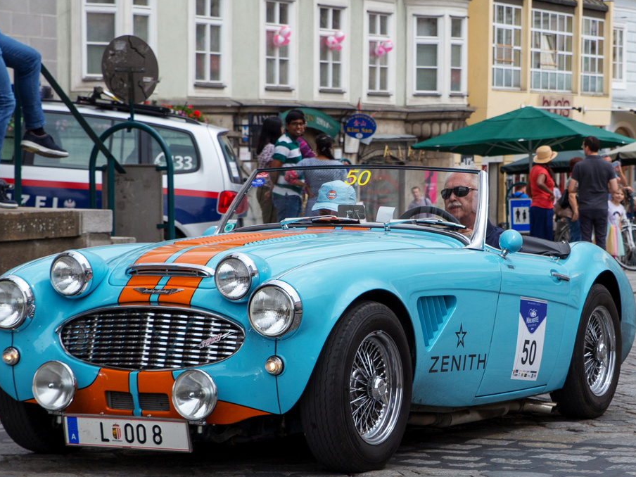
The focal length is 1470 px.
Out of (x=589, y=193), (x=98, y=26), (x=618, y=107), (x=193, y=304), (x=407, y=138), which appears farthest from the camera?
(x=618, y=107)

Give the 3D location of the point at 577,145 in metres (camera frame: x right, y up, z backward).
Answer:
(4.40, 1.59, -24.77)

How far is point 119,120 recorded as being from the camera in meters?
14.5

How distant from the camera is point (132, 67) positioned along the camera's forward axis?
43.6ft

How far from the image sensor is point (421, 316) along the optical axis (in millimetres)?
6646

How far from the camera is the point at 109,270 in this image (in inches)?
254

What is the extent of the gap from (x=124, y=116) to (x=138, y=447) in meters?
8.79

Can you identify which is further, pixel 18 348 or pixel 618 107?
pixel 618 107

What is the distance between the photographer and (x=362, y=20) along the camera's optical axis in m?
35.4

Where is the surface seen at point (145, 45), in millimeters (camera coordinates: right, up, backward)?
(-1545, 1730, -13287)

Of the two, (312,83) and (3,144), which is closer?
(3,144)

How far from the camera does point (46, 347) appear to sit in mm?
6351

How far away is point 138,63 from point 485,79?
26.0 meters

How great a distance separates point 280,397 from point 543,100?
36.1 meters

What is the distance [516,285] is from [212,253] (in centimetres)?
170

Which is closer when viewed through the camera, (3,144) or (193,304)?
(193,304)

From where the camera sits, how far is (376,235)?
725cm

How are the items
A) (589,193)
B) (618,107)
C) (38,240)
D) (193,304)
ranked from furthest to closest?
(618,107), (589,193), (38,240), (193,304)

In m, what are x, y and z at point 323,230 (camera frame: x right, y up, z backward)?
(0.03, 0.04, -7.42)

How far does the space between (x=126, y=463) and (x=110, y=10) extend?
2314 cm

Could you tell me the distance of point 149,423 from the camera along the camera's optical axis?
6.07 meters

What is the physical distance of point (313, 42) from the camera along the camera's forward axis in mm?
33826

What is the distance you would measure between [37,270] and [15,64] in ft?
13.9
